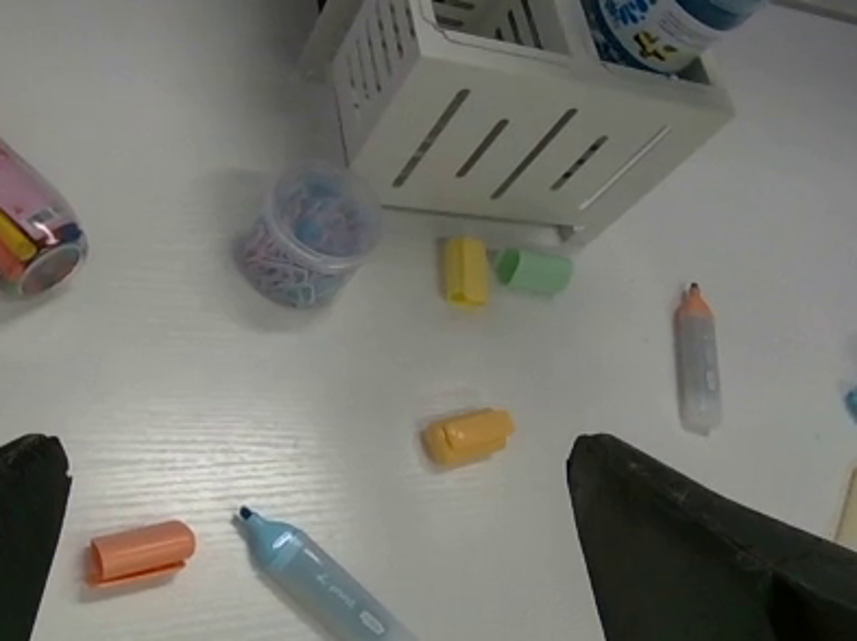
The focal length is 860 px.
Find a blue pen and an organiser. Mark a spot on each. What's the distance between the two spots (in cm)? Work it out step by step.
Blue pen: at (286, 552), depth: about 37.4 cm
Organiser: at (480, 99), depth: about 39.9 cm
Gap across the image: about 22.5 cm
Depth gap = 39.9 - 37.4 = 2.5 cm
Straight-line distance = sqrt(gap across the image^2 + depth gap^2) = sqrt(22.5^2 + 2.5^2) = 22.6 cm
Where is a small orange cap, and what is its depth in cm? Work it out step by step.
Pixel: (147, 552)
Opposite edges: (89, 566), (195, 543)
Size in the image = sqrt((195 - 89)^2 + (566 - 543)^2) = 108 px
Physical size: about 4.3 cm
Distance from the camera = focal length * physical size / size in the image = 860 * 4.3 / 108 = 34.2 cm
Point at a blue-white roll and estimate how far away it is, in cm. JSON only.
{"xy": [655, 22], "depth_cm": 41.1}
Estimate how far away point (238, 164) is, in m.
0.47
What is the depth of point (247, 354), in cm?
42.1
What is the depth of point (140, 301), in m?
0.41
